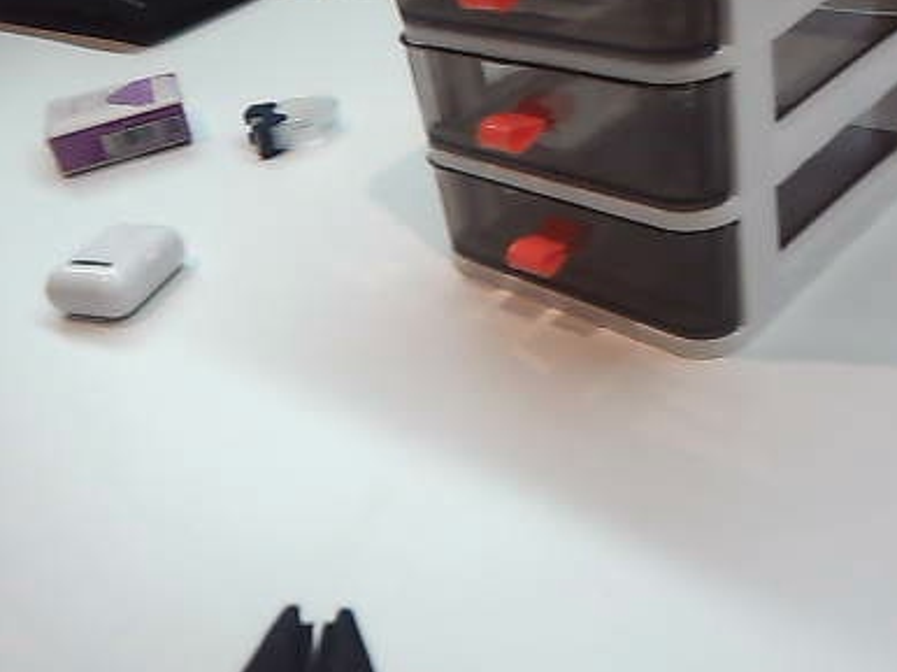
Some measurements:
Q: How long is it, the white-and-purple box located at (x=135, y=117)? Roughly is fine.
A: 7 centimeters
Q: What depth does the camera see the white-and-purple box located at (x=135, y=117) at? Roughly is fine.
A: 58 centimeters
